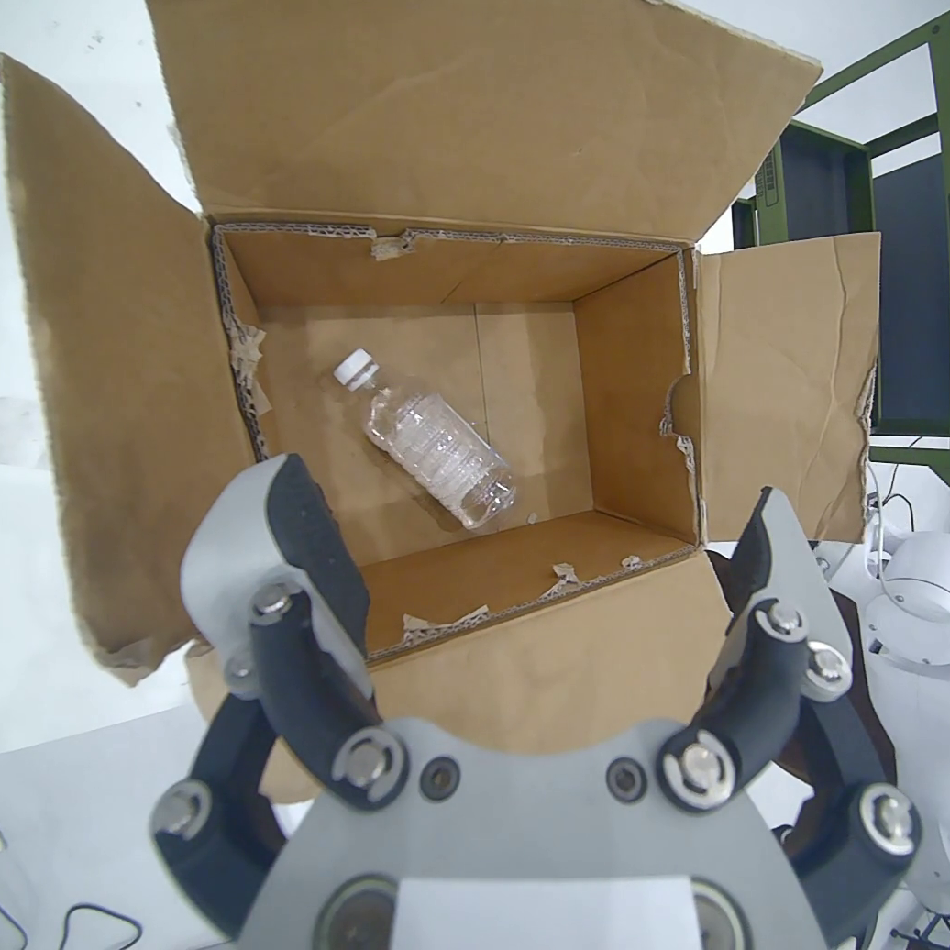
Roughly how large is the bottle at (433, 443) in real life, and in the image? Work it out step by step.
Actual size ≈ 18.6 cm
Endpoints: (343, 361), (505, 509)
Apparent size = √((505 − 343)² + (509 − 361)²) = 219 px
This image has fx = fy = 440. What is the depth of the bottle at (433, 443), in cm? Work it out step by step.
Depth = focal length × actual size / apparent size = 440 × 18.6 / 219 = 37.4 cm
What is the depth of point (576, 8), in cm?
15.5
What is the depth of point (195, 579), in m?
0.084
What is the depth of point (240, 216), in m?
0.199
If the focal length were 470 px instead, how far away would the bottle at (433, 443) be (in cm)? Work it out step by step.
Depth = focal length × actual size / apparent size = 470 × 18.6 / 219 = 39.9 cm
